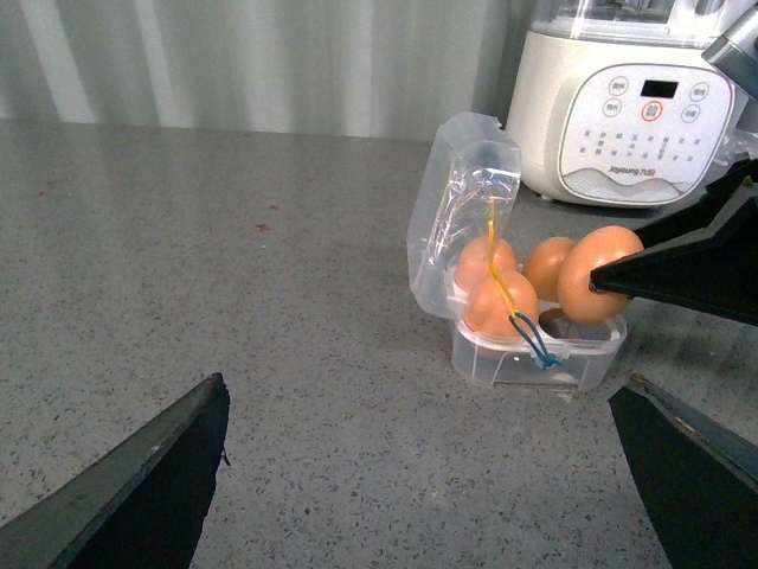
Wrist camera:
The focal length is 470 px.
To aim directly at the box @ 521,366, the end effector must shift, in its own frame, down.
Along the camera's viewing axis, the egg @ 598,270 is 240 millimetres out.
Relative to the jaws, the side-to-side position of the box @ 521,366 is 73 millimetres right.
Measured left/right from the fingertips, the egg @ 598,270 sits 104 millimetres right.
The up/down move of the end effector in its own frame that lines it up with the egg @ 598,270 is 41 millimetres down.
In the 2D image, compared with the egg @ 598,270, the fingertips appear lower.
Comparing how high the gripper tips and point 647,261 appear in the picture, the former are lower.
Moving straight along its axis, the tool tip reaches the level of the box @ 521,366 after 133 millimetres.
